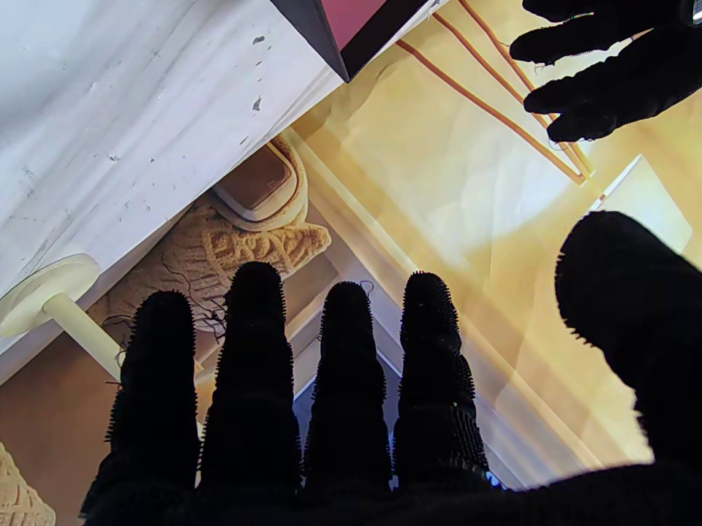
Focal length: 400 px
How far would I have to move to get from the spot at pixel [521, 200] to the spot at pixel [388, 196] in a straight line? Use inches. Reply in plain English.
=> The real-world distance between the spot at pixel [521, 200] and the spot at pixel [388, 196] is approximately 8.5 inches.
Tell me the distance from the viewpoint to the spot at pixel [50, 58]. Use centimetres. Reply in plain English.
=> From the lens, the spot at pixel [50, 58] is about 15.6 centimetres away.
